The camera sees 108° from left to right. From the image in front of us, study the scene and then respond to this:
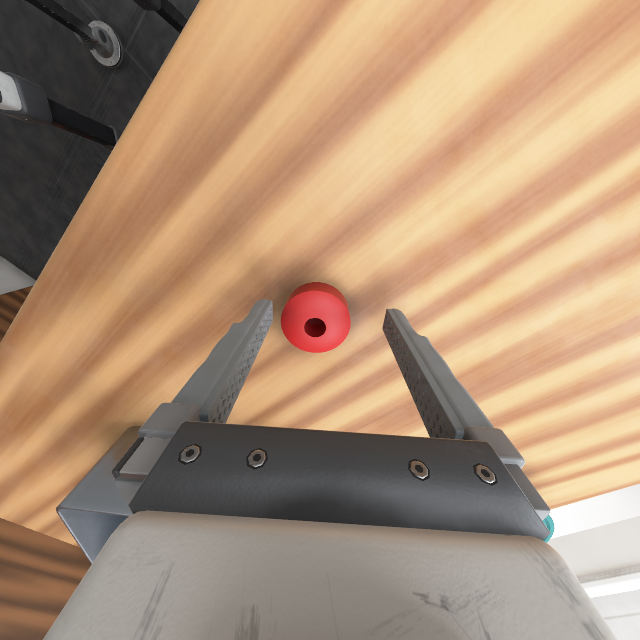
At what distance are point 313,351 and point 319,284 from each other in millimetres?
52

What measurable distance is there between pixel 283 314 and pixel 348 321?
0.048 meters

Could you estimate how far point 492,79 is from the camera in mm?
124

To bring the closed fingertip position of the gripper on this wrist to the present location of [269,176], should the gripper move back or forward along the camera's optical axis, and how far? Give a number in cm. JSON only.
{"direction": "back", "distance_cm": 2.0}

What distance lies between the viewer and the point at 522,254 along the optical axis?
0.164 m

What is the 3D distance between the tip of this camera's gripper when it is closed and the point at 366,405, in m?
0.120

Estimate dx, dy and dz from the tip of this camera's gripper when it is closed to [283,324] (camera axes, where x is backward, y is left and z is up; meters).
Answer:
(-0.003, 0.033, -0.007)

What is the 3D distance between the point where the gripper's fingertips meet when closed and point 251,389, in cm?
12.1

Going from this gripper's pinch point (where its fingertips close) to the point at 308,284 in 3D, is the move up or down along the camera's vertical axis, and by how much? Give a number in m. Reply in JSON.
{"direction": "up", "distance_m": 0.023}

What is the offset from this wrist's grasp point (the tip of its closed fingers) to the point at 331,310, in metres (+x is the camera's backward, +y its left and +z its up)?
(0.008, -0.002, 0.003)

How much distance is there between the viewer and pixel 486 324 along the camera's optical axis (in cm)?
19.0

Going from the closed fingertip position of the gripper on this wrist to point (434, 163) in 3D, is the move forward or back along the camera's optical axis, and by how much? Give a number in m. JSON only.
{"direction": "back", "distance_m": 0.026}

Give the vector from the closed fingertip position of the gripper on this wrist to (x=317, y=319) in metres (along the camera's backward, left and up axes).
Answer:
(-0.018, 0.008, -0.003)

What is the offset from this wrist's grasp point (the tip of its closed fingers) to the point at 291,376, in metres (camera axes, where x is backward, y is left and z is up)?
(-0.053, 0.033, -0.058)

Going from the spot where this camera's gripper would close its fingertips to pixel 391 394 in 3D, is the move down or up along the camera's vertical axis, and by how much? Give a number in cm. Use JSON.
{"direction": "down", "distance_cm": 7.7}

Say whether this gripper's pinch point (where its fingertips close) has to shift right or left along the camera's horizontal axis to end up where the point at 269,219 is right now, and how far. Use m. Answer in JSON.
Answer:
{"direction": "left", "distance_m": 0.041}

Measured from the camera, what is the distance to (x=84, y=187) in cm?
86.9

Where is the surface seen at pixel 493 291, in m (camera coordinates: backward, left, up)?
(-0.177, -0.133, 0.022)

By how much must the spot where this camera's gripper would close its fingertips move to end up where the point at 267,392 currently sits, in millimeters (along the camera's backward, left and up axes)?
(-63, 59, -76)

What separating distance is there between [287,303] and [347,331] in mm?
49
